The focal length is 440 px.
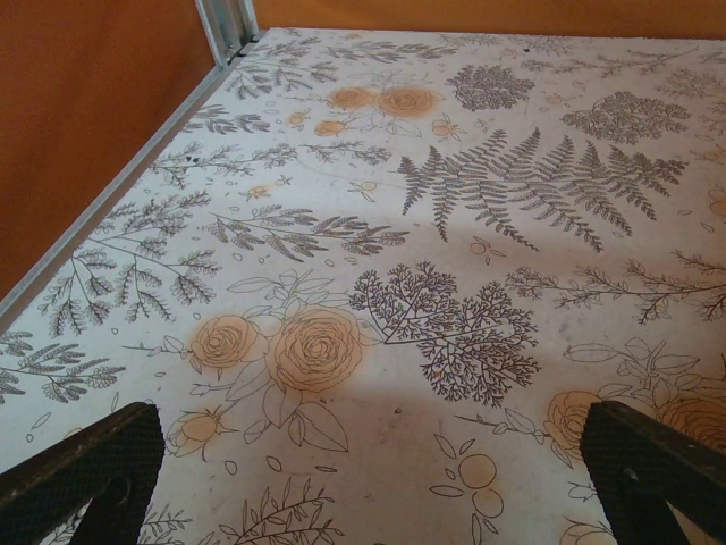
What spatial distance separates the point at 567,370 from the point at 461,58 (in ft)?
0.86

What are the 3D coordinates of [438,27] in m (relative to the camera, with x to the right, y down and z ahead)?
(0.070, -0.227, 0.411)

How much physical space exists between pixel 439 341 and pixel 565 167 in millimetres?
135

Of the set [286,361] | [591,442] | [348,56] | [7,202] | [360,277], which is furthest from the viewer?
[348,56]

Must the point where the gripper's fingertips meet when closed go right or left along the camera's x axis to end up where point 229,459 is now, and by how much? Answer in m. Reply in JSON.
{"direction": "left", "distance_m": 0.050}

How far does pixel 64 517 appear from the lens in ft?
0.22

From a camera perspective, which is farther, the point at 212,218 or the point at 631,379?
the point at 212,218

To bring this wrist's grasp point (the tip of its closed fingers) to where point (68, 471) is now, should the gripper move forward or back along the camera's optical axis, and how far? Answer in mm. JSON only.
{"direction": "back", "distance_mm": 28}

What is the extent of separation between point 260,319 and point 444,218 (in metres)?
0.10

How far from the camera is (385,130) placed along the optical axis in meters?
0.28

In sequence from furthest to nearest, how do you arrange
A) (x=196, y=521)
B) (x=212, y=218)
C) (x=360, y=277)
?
(x=212, y=218)
(x=360, y=277)
(x=196, y=521)

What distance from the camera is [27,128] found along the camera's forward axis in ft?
0.90

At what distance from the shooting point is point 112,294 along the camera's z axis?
0.701 feet

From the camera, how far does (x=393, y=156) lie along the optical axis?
0.870 ft

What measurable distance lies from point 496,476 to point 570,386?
4.6cm

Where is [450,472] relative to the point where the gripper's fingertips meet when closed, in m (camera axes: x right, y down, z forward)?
(0.028, 0.036, 0.055)

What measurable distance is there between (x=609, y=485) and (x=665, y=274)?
0.476ft

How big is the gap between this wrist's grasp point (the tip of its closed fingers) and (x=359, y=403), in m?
0.08

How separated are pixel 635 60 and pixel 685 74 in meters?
0.03

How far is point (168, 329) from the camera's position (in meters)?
0.20

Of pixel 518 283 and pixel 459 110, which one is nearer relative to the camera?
pixel 518 283

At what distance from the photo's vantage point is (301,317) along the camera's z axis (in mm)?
197

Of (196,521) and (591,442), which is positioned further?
(196,521)

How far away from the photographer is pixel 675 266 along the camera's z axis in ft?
0.65

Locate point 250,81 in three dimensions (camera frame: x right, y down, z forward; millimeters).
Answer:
(-88, -147, 340)

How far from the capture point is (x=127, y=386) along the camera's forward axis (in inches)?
7.13

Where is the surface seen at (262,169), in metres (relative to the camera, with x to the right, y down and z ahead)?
(-0.061, -0.061, 0.267)
